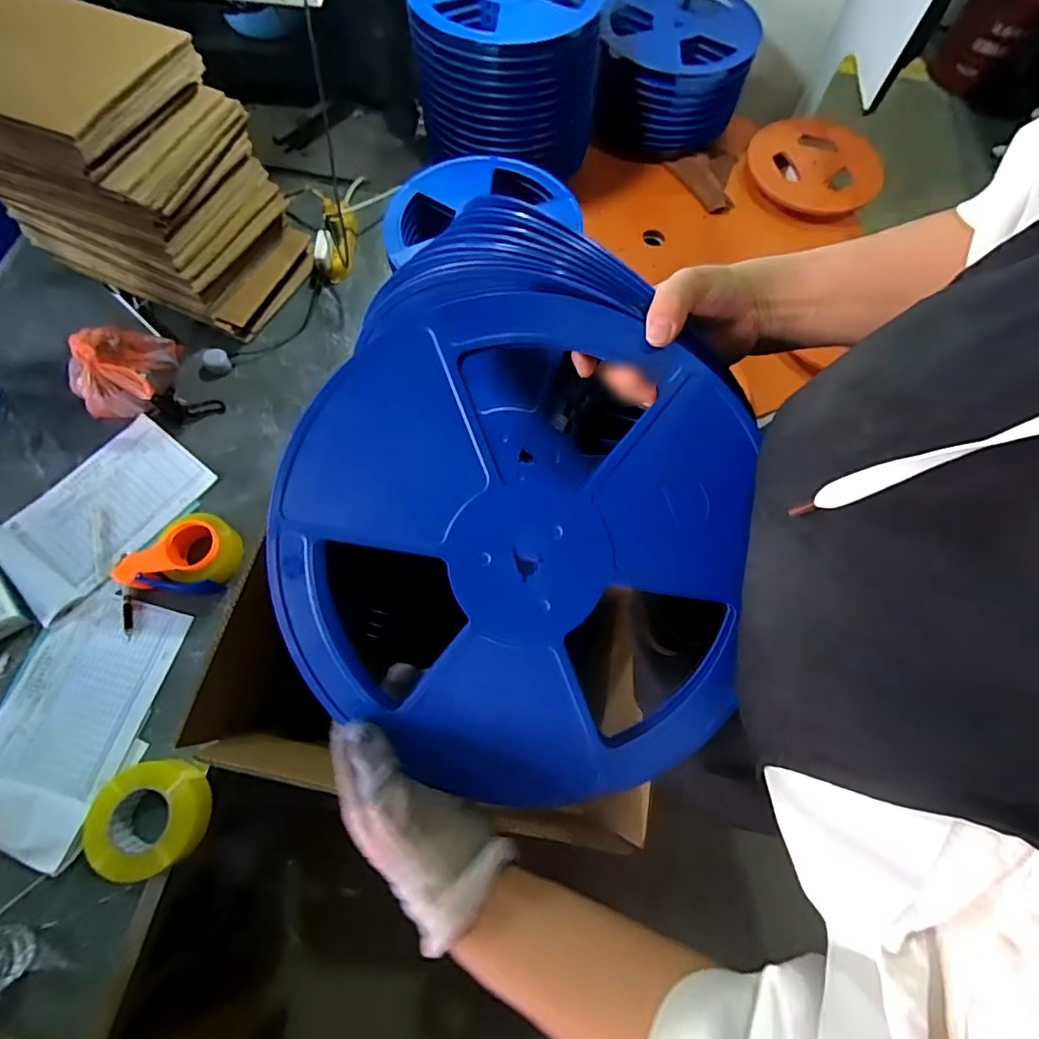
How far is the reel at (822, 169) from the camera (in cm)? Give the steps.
Edges: (746, 168), (884, 168)
Real size ≈ 28.6 cm
Size in the image = 884 - 746 = 138 px
Focal length ≈ 520 px
Depth = focal length · real size / size in the image = 520 · 28.6 / 138 = 107.8 cm
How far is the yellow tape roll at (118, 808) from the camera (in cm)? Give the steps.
Edges: (83, 821), (209, 821)
Real size ≈ 16.7 cm
Size in the image = 209 - 83 = 126 px
Depth = focal length · real size / size in the image = 520 · 16.7 / 126 = 68.9 cm
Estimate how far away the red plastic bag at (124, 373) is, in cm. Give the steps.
Edges: (68, 366), (179, 365)
Real size ≈ 18.9 cm
Size in the image = √((179 - 68)² + (366 - 365)²) = 111 px
Depth = focal length · real size / size in the image = 520 · 18.9 / 111 = 88.5 cm
